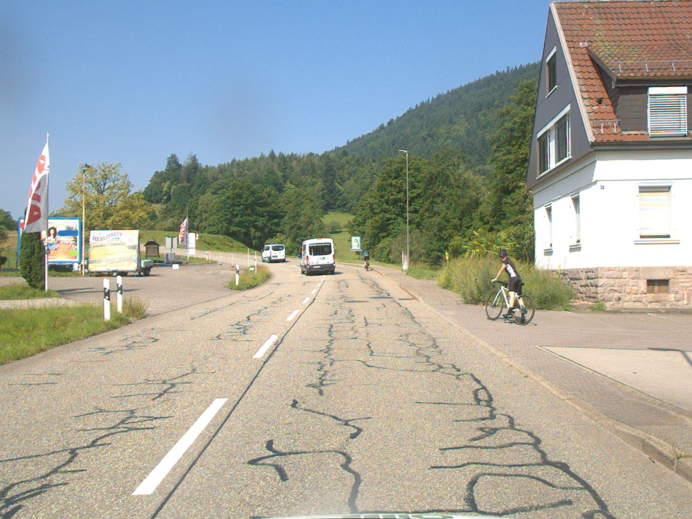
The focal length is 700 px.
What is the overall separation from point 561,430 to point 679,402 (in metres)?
1.81

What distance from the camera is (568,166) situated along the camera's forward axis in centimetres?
2463

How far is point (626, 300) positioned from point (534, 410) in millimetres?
15882

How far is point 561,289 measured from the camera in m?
21.2

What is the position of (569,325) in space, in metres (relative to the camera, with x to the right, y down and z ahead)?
(5.04, 1.42, 15.64)

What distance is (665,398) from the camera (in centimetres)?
725

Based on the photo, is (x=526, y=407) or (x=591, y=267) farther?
(x=591, y=267)

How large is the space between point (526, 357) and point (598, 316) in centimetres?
868

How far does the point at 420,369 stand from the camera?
369 inches

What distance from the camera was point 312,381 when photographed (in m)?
8.43

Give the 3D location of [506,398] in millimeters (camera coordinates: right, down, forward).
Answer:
(1724, 1420, 7475)

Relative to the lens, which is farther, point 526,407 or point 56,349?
point 56,349

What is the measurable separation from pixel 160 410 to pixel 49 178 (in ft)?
75.9

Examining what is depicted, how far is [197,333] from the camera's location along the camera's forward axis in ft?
44.6

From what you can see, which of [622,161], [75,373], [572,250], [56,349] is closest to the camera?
[75,373]

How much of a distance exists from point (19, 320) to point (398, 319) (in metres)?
9.18

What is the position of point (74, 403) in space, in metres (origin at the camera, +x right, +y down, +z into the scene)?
(-2.91, 1.47, 7.54)

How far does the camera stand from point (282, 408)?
23.2 ft

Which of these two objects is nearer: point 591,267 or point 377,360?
point 377,360

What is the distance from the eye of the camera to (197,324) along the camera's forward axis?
15438 mm

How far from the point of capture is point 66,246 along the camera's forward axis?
4571cm

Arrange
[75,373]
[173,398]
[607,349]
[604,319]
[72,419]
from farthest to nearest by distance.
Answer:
[604,319]
[607,349]
[75,373]
[173,398]
[72,419]

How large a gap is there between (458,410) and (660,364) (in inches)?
175
